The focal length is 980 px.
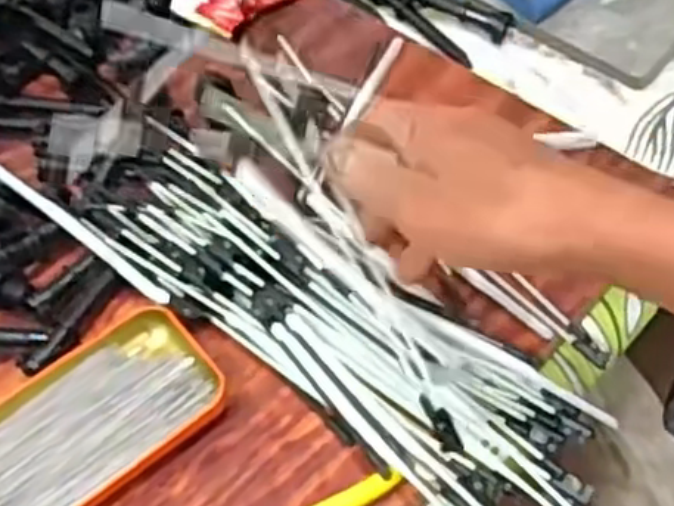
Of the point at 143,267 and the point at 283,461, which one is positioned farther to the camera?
the point at 143,267

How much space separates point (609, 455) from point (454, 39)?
327 mm

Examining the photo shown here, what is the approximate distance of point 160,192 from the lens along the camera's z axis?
56.1 centimetres

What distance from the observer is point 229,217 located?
0.527 m

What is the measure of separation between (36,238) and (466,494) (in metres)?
0.280

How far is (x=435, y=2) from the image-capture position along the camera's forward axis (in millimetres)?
662

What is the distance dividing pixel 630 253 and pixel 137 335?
0.289 metres

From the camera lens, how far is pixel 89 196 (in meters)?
0.581

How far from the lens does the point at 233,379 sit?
0.523 meters

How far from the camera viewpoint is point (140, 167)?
1.911ft

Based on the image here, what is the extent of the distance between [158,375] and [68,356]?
0.156 feet

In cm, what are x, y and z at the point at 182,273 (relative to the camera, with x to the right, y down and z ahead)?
(-8.1, 1.2, 53.8)

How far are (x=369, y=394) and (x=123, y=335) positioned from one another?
0.141 metres

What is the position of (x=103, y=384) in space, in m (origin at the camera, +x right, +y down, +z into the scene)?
(-0.118, 0.068, 0.520)

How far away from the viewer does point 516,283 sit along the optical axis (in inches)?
20.39

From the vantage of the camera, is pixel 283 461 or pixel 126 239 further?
pixel 126 239

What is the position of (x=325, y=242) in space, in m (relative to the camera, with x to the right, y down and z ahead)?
(-0.005, -0.005, 0.503)

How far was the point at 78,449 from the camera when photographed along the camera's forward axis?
50.1 centimetres

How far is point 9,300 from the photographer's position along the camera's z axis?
1.806 ft

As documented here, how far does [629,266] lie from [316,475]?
207 mm
